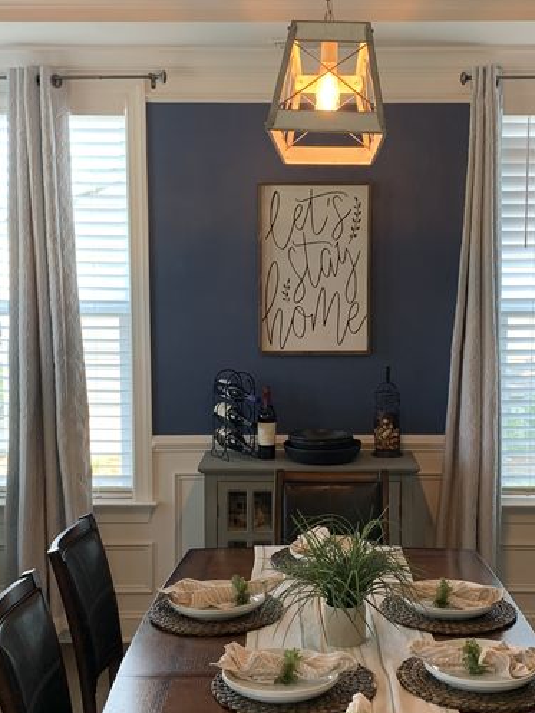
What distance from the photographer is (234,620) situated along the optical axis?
249 centimetres

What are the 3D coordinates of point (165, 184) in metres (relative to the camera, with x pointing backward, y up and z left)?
(-4.35, 0.75, 0.44)

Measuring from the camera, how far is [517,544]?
14.4ft

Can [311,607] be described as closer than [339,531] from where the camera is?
Yes

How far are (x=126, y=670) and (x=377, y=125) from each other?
1363 mm

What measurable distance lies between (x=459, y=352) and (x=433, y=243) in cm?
51

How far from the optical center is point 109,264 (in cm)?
440

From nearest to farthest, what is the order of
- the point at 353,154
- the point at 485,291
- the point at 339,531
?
the point at 353,154
the point at 339,531
the point at 485,291

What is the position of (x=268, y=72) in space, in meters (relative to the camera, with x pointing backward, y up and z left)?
(-4.30, 1.22, -0.01)

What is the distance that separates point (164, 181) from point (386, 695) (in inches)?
111

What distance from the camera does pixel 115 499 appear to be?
4.44 meters

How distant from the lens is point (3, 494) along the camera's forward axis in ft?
14.6

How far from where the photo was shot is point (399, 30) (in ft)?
12.9

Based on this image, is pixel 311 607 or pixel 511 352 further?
pixel 511 352

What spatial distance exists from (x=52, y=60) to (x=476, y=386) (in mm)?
2284

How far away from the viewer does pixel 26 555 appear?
423cm

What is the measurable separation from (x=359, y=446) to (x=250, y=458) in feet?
1.51

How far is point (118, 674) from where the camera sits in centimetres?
219

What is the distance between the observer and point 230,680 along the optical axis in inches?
79.9

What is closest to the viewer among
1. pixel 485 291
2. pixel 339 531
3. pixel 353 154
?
pixel 353 154

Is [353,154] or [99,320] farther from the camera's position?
[99,320]

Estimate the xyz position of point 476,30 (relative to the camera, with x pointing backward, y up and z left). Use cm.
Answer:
(-393, 129, -83)

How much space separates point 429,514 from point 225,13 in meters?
2.22
